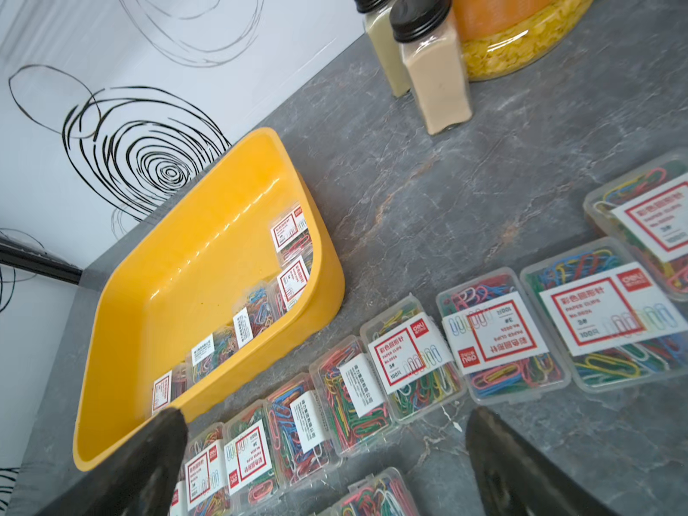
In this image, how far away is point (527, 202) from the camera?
0.746 ft

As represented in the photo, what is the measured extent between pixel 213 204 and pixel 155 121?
0.26 meters

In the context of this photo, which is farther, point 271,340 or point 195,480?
point 195,480

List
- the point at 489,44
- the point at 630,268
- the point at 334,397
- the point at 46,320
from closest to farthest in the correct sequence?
the point at 630,268 → the point at 334,397 → the point at 489,44 → the point at 46,320

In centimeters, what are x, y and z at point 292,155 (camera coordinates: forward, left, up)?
(40.7, 7.5, 13.6)

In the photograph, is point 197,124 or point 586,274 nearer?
point 586,274

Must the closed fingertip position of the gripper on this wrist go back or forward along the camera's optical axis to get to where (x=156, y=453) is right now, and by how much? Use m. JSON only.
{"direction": "back", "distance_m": 0.019}

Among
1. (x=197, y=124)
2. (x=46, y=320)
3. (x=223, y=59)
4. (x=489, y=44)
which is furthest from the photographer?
(x=46, y=320)

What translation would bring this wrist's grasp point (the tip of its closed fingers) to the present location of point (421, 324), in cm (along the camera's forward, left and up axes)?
(11.2, -5.9, 0.7)

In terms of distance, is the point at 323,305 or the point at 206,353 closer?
the point at 323,305

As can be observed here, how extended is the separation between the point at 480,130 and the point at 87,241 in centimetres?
87.1

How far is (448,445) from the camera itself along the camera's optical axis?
7.67 inches

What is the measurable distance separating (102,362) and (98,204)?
42.6 centimetres

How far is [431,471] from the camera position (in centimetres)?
19.4

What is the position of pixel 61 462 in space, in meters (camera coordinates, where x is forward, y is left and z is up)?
(0.426, 0.445, -0.300)

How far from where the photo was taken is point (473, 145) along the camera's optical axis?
26.8 cm

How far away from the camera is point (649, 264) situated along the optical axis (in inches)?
6.44

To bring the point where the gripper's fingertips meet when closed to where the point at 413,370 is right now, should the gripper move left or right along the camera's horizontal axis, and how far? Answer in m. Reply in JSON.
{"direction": "right", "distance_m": 0.051}

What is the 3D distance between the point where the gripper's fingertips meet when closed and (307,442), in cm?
14.4

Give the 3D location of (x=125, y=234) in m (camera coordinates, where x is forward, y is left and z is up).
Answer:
(0.684, 0.546, 0.056)

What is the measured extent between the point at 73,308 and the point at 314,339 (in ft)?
2.32

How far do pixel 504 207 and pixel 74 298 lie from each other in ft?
2.93

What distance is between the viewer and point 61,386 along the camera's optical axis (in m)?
0.52

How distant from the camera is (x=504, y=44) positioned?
0.25m

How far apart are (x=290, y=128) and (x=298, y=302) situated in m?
0.32

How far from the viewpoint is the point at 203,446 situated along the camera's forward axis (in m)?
0.27

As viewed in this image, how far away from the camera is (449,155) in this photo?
27.7cm
